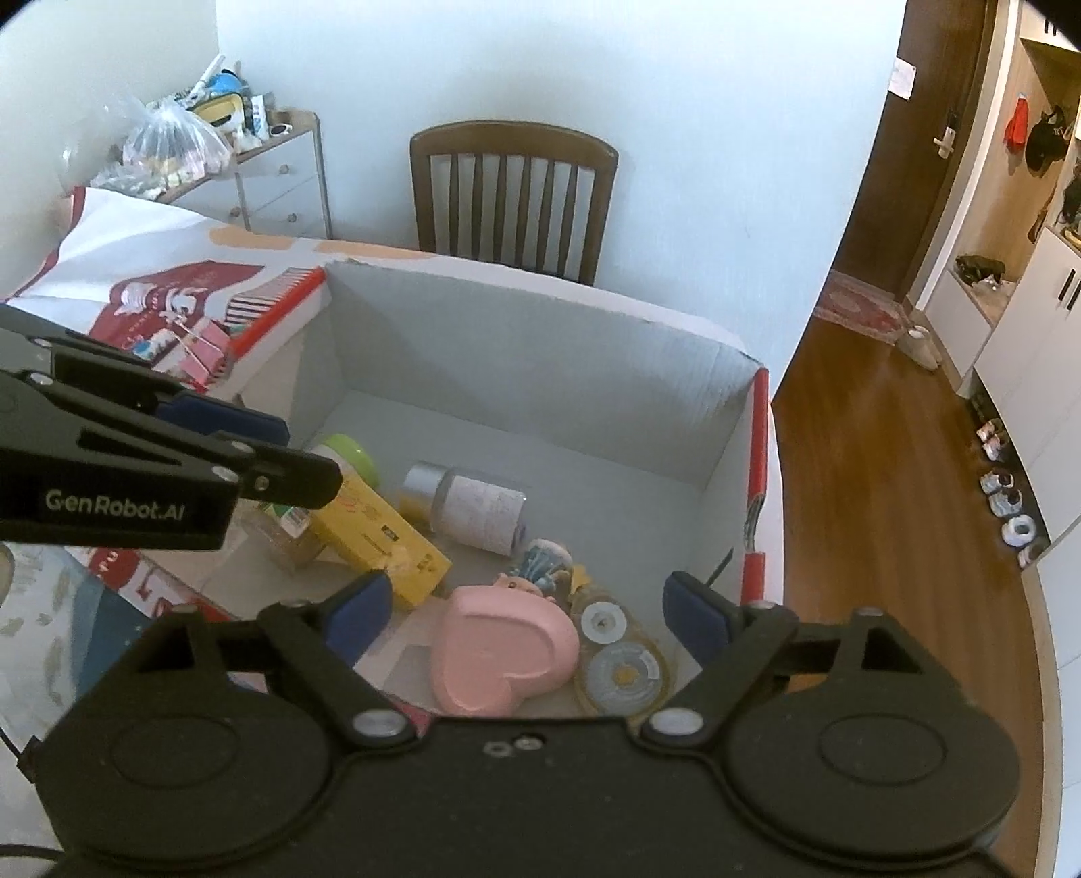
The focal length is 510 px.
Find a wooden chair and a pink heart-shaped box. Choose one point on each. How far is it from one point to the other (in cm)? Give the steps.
Wooden chair: at (513, 196), depth ≈ 104.2 cm
Pink heart-shaped box: at (506, 649), depth ≈ 21.0 cm
Difference across the image ≈ 69.1 cm
Depth difference = 104.2 − 21.0 = 83.2 cm
Distance = √(difference across the image² + depth difference²) = √(69.1² + 83.2²) = 108.2 cm
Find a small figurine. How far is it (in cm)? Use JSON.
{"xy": [541, 563], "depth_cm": 25.7}
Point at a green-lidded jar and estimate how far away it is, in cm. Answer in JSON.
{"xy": [352, 459], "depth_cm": 28.0}
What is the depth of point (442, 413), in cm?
35.3
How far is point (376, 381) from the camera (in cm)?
35.0
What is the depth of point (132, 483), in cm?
7.5
